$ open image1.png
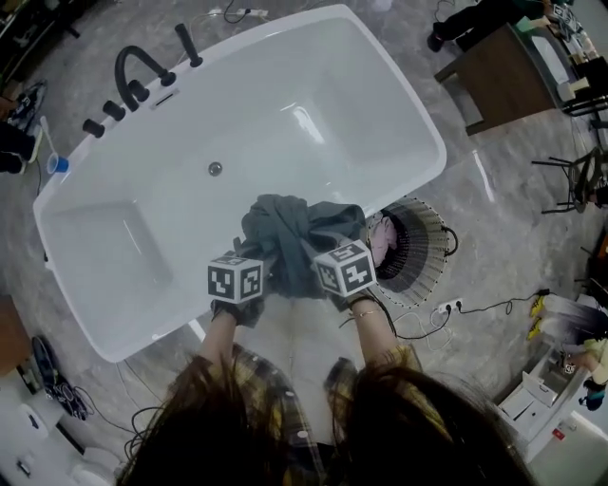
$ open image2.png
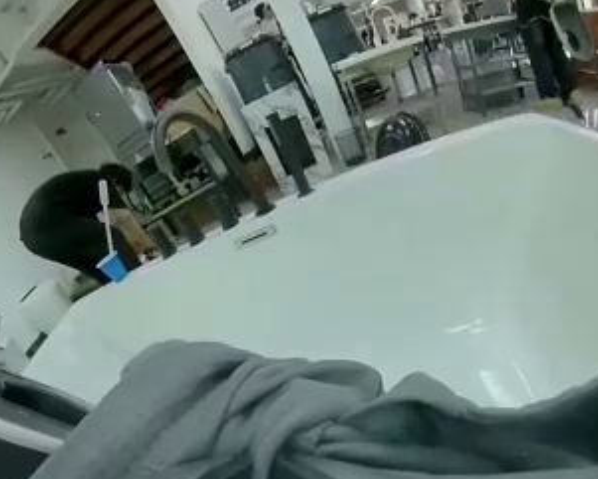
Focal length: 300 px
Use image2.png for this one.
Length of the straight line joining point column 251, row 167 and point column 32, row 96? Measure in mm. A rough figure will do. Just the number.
3582
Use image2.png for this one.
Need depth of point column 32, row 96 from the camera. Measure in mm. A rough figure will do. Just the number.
3298
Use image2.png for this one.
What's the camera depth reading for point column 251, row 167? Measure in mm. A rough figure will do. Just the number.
2906
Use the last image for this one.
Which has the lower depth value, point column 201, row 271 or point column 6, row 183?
point column 201, row 271
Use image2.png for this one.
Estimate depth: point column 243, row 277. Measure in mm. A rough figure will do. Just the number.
734
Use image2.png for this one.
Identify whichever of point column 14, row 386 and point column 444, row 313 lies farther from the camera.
point column 444, row 313
